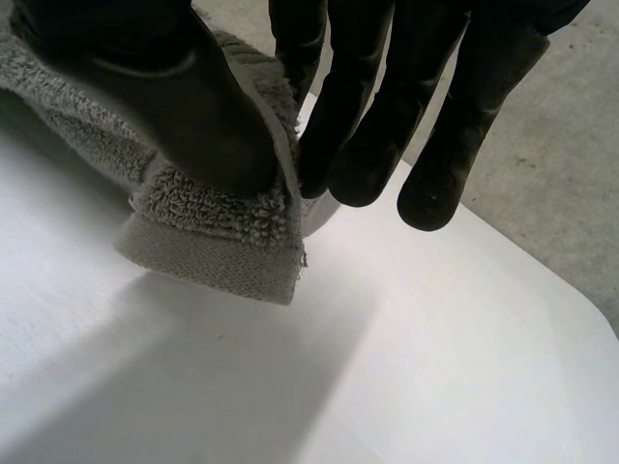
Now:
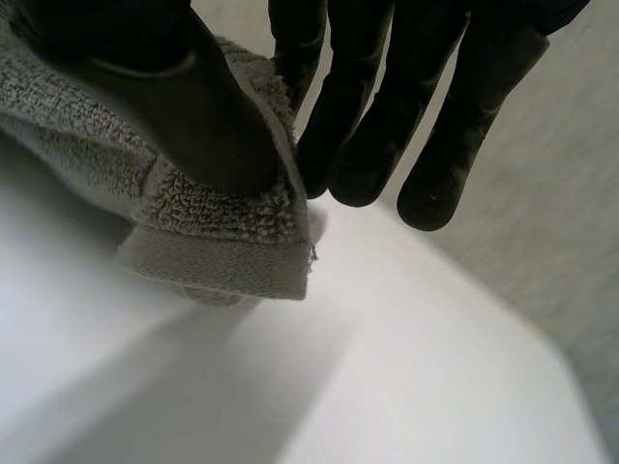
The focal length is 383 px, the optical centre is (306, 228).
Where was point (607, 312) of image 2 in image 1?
out of view
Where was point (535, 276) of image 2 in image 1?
[574, 227]
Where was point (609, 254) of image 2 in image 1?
out of view
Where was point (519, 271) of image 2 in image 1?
[557, 222]
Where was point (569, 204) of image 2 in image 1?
[612, 148]
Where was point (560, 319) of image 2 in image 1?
[601, 270]
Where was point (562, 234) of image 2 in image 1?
[604, 181]
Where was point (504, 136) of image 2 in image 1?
[540, 79]
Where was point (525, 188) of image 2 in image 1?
[564, 133]
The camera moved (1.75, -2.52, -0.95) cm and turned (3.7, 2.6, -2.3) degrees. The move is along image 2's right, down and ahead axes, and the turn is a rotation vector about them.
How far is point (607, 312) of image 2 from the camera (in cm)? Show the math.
Match in image 1: out of view, so can't triangulate
Estimated depth ≈ 57.8 cm
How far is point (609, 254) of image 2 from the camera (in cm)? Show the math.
Match in image 1: out of view, so can't triangulate
Estimated depth ≈ 56.2 cm
